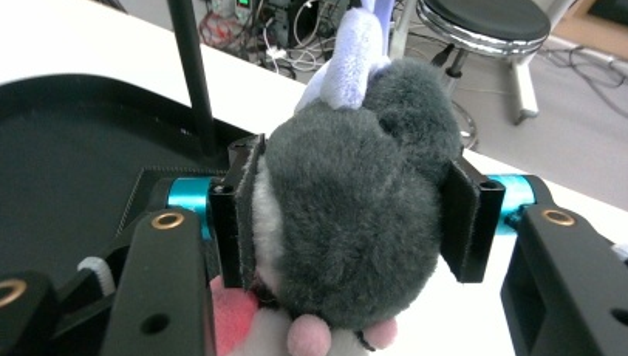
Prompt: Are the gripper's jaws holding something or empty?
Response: Holding something

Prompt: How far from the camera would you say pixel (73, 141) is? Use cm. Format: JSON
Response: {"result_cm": 24.5}

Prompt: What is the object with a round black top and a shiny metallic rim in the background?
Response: It is a stool with a padded black seat.

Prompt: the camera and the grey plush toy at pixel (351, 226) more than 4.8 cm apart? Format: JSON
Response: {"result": true}

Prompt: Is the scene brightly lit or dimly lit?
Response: The scene is brightly lit, with the white table surface appearing very bright.

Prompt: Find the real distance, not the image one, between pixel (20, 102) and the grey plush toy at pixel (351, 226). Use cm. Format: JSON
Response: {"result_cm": 28.3}

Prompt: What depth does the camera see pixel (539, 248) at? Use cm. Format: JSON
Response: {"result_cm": 6.6}

